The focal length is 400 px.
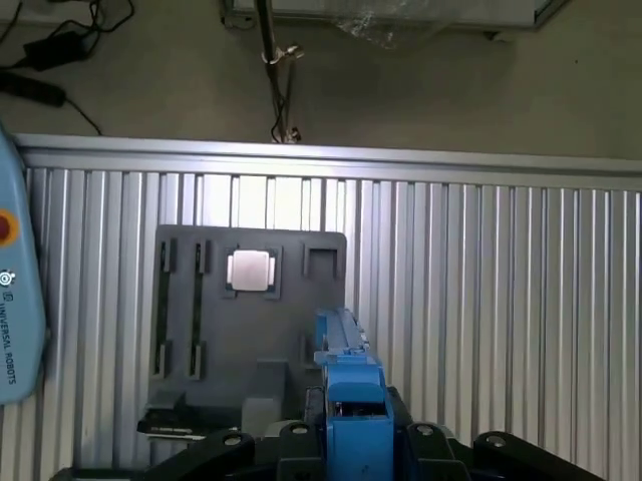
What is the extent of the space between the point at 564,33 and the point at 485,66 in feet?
1.06

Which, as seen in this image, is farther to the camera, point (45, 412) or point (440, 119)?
point (440, 119)

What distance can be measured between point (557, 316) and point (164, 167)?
47.8 centimetres

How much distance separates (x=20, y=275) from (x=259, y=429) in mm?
283

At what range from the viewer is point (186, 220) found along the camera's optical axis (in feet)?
1.41

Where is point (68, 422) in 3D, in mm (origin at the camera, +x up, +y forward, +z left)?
(-187, 411, 265)

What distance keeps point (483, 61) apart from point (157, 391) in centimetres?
141.5

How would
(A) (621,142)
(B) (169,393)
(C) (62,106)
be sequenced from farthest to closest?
1. (A) (621,142)
2. (C) (62,106)
3. (B) (169,393)

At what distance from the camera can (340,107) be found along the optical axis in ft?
4.22

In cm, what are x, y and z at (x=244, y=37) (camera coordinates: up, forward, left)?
(67.3, 127.1, 24.7)

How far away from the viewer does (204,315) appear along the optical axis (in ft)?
1.38

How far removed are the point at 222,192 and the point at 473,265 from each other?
0.969 feet

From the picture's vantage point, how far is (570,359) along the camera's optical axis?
45.6 centimetres

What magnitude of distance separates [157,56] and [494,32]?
3.662 feet

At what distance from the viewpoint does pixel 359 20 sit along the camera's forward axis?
3.835 ft

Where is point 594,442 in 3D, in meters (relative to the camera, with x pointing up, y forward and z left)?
(-0.232, 0.458, -0.322)

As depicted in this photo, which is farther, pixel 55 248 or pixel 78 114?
pixel 78 114

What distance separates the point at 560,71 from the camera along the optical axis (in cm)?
136.3

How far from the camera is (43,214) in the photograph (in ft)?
1.37

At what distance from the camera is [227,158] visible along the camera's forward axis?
1.446ft

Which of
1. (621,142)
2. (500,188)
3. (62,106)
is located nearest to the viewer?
(500,188)

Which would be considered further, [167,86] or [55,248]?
[167,86]

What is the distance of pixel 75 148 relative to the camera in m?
0.42
